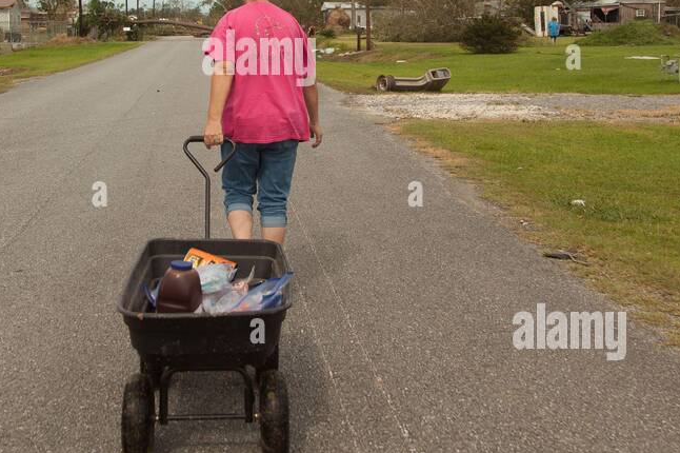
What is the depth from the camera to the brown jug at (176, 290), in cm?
334.0
